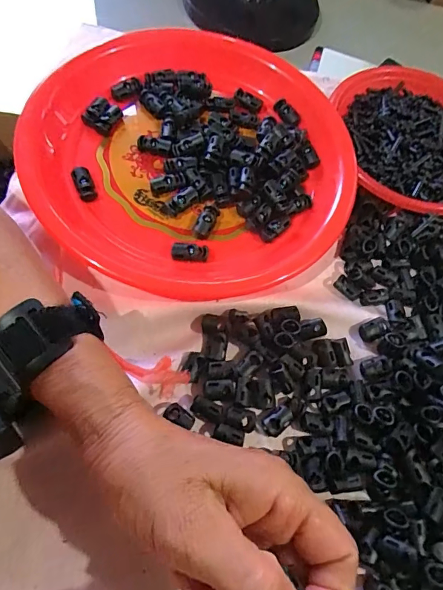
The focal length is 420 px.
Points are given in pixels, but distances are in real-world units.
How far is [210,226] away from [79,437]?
181 mm

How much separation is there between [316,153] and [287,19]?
103.1cm

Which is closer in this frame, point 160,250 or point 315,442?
point 315,442

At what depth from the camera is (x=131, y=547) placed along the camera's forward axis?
0.773 ft

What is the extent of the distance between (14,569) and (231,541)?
0.471 ft

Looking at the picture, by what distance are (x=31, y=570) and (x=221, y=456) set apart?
13.6 centimetres

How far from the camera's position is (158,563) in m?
0.235

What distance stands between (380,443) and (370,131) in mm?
268

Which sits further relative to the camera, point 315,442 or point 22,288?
point 315,442

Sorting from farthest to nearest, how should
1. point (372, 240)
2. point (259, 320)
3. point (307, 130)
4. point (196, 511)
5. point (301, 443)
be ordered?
1. point (307, 130)
2. point (372, 240)
3. point (259, 320)
4. point (301, 443)
5. point (196, 511)

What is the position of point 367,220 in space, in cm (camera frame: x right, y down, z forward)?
(12.1, -6.1, 34.5)

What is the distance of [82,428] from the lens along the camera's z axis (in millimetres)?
200

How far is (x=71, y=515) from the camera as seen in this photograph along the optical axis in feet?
0.783

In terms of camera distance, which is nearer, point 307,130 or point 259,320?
point 259,320

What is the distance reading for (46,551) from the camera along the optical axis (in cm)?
23.1

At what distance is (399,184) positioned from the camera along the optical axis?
35.5 centimetres

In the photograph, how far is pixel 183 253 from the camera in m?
0.308

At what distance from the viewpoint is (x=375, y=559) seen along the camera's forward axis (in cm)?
24.1

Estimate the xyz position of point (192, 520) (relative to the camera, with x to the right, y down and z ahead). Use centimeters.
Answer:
(-1.1, 8.8, 16.3)

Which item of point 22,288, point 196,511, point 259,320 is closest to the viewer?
point 196,511

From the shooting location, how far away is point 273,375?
0.919ft

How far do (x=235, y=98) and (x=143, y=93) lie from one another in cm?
8.0

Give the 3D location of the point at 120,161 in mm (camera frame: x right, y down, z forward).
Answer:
(-82, -108, 338)
